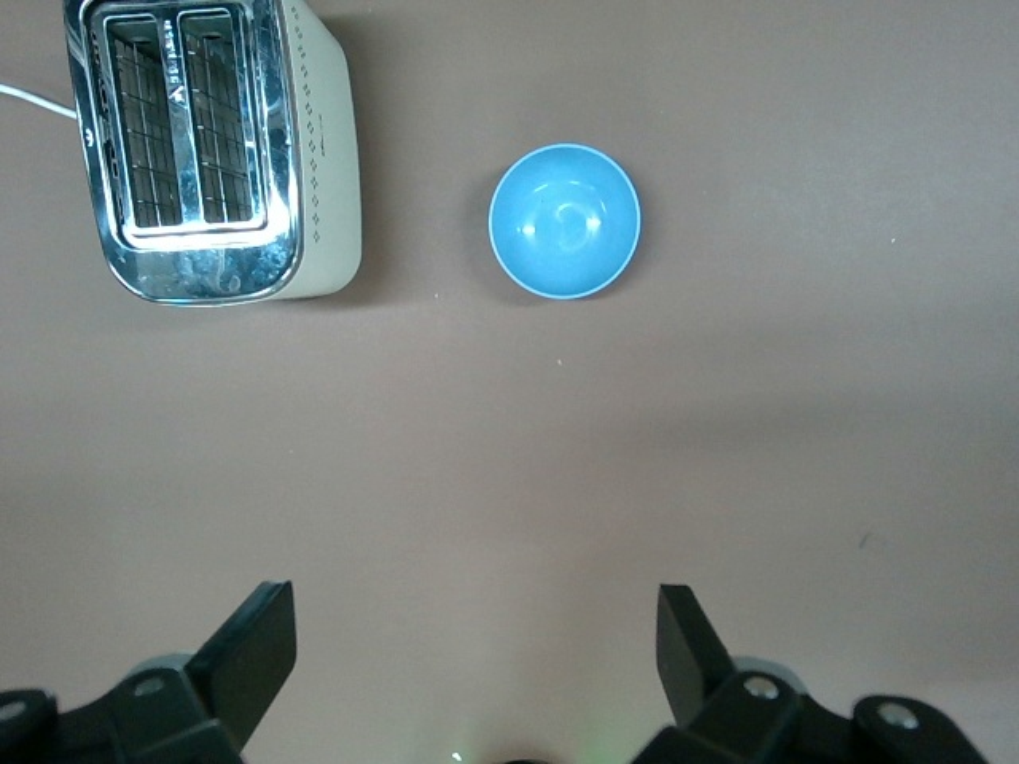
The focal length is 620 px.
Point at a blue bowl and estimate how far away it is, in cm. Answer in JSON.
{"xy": [564, 214], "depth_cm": 58.0}
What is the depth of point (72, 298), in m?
0.635
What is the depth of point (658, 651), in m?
0.149
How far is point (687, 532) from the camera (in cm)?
65.3
